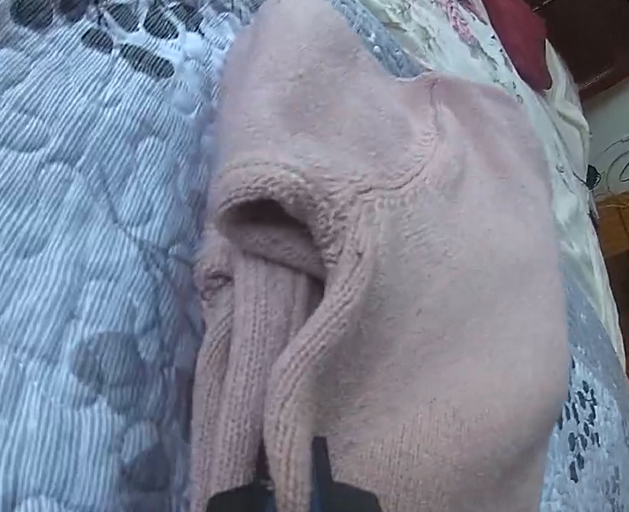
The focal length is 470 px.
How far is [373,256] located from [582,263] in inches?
28.62

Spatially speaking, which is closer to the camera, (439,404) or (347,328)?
(347,328)

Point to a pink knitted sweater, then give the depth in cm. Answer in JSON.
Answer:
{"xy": [440, 236], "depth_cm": 17.9}

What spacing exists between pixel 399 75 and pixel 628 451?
2.303ft

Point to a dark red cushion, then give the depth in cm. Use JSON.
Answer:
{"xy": [516, 29], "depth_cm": 108.2}

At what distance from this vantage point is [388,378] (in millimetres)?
141

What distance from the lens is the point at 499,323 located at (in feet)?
0.603

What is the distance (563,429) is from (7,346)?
1.650ft

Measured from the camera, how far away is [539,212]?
0.248 metres

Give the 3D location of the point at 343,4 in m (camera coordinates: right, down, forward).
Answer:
(0.027, -0.216, 0.357)

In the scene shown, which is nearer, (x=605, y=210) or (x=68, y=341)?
(x=68, y=341)

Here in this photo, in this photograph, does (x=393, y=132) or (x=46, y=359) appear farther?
(x=393, y=132)

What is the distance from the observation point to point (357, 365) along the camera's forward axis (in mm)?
133

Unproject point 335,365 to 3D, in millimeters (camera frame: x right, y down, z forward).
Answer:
(6, 30, 124)

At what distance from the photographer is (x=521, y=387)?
0.174 meters

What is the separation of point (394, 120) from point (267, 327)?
12.0 centimetres

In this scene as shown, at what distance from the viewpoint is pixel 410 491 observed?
12.8 centimetres

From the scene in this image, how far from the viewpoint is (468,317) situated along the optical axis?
0.173 m

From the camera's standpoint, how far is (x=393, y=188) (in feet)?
0.554
